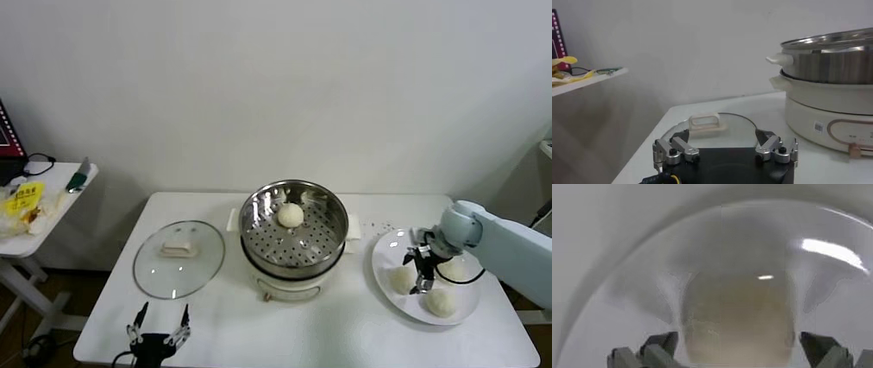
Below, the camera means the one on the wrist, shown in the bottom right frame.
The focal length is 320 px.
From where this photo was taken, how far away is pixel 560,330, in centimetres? roughly 25.0 centimetres
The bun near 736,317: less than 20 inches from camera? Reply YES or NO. YES
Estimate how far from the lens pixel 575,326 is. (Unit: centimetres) roughly 22.8 centimetres
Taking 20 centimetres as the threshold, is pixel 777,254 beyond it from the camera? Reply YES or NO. YES
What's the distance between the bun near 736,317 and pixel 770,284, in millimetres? roughly 37 millimetres
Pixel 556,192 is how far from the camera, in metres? roughly 0.250 metres
